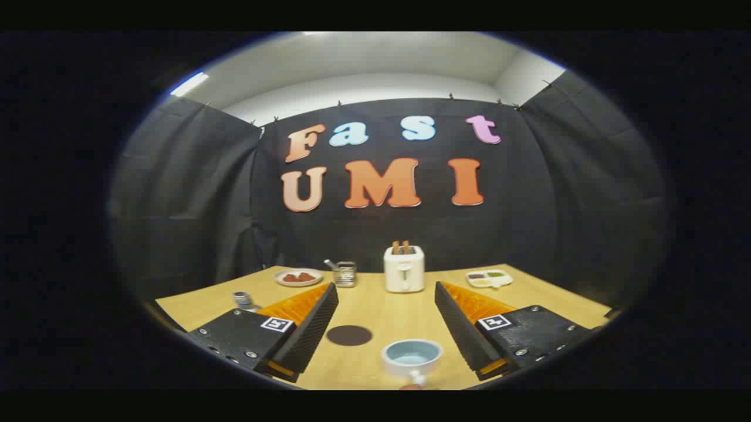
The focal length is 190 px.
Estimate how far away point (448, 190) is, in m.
0.797
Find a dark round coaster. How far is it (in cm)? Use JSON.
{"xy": [345, 334], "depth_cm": 33.4}
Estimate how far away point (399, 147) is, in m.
0.841
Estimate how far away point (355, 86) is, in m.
1.034
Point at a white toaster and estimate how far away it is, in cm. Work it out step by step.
Location: (405, 264)
Edge pixels: (384, 269), (423, 269)
Size in the image = 423 - 384 = 39 px
Actual size ≈ 12.2 cm
Distance = focal length × actual size / size in the image = 190 × 12.2 / 39 = 59.4 cm
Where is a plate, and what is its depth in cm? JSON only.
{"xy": [295, 271], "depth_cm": 78.1}
